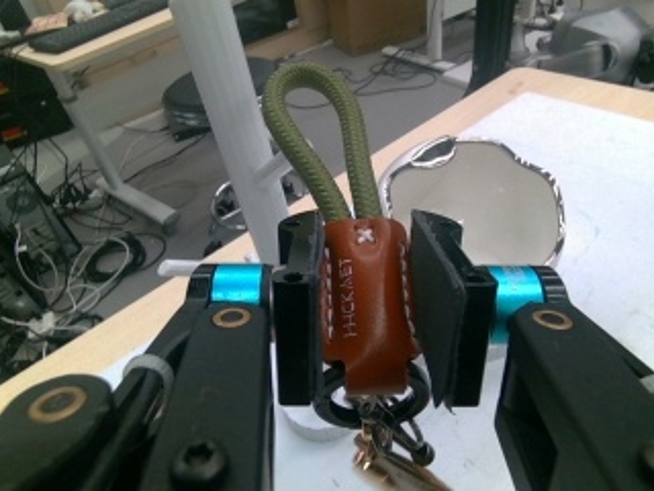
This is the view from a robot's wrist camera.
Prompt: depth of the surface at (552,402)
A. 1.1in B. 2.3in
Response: B

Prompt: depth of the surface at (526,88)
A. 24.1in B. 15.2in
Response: A

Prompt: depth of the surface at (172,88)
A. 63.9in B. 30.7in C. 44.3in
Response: C

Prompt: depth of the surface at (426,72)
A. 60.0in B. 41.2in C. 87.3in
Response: C

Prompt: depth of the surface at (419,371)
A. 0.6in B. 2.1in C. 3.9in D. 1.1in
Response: C

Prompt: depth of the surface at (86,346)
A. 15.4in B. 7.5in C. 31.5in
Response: A

